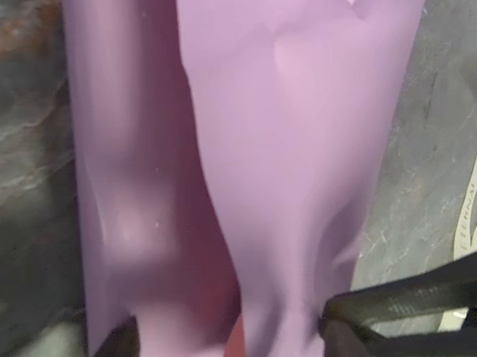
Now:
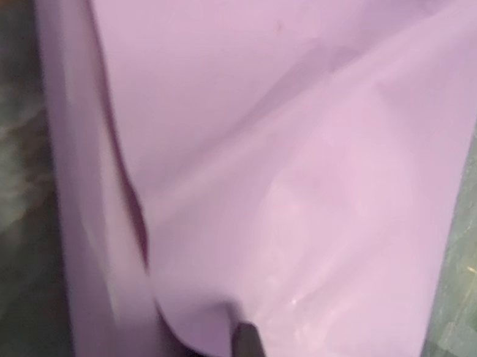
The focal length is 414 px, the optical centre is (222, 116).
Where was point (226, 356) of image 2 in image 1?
moved
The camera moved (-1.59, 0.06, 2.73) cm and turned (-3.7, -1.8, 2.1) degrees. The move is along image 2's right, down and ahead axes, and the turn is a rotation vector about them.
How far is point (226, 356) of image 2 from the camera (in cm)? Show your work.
Match in image 1: it moved, so can't triangulate
Depth by eye ~ 8.1 cm
